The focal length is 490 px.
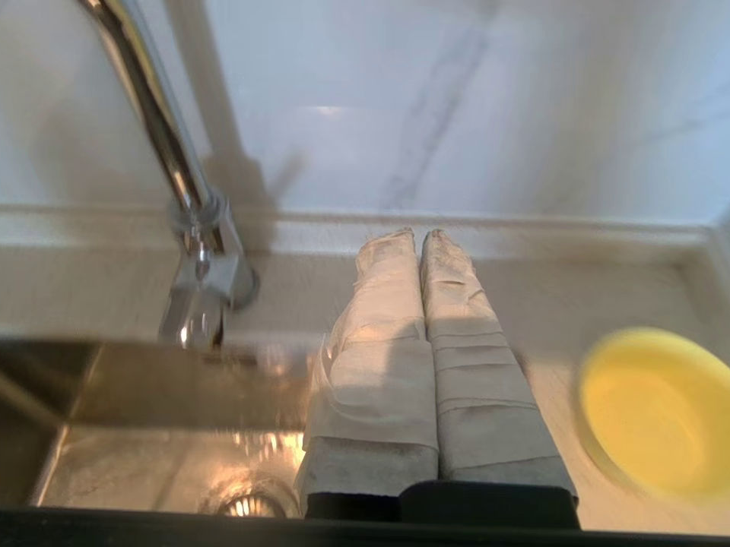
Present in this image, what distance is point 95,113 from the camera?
0.372 meters

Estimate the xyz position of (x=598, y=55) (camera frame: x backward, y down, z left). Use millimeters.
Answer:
(-326, -147, -157)

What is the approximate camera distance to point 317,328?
42.3 centimetres

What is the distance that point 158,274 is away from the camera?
0.449m

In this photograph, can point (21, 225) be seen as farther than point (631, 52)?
Yes

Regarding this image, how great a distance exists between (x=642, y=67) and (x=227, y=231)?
318 mm

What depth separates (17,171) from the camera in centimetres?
41.8

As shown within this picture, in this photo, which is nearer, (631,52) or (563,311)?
(631,52)

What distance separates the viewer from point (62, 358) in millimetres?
455

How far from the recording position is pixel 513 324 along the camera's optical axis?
42.0 cm

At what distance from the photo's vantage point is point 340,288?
0.442 m

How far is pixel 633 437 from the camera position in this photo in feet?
1.175

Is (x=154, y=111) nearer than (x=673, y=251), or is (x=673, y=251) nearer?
(x=154, y=111)

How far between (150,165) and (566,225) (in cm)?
36.7

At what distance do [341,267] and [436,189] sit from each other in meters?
0.111

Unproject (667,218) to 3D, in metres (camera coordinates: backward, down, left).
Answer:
(-0.438, -0.050, -0.274)

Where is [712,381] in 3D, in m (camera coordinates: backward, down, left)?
(-0.356, 0.080, -0.257)

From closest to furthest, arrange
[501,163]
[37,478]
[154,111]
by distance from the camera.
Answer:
[154,111] < [501,163] < [37,478]

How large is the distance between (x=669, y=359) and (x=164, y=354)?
42.3 centimetres

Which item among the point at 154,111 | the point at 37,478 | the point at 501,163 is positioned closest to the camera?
the point at 154,111

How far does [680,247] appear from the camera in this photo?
17.40 inches

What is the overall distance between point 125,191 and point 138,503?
0.352 meters

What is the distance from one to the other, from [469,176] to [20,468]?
0.555 metres
